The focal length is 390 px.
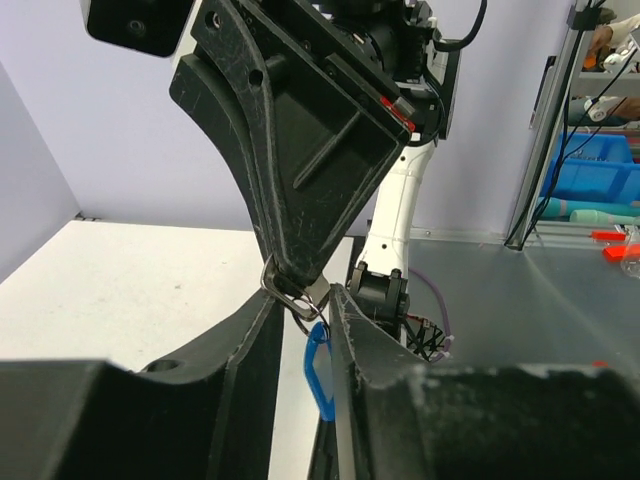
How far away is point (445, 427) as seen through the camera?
30 millimetres

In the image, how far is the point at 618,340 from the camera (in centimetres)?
59.0

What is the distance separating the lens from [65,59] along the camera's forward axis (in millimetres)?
756

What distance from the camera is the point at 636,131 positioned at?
43.08 inches

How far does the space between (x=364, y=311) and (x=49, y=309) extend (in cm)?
60.2

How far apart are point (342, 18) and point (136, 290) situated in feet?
2.211

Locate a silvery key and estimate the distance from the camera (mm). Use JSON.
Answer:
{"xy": [318, 292], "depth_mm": 130}

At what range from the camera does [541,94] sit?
0.609 m

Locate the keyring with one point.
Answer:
(298, 300)

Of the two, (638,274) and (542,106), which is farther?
(638,274)

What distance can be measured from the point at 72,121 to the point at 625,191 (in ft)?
3.983

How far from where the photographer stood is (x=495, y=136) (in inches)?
26.69

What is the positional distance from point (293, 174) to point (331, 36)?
0.068 m

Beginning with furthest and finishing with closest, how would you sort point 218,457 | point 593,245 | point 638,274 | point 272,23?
point 593,245 → point 638,274 → point 272,23 → point 218,457

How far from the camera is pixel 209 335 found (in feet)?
0.306

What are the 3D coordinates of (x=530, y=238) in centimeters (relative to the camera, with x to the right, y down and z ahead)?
(42.5, -1.2, 78.0)

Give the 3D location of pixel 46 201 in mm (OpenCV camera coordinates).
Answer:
(-633, -100, 908)

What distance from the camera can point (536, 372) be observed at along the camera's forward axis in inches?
1.30

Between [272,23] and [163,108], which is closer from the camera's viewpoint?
[272,23]
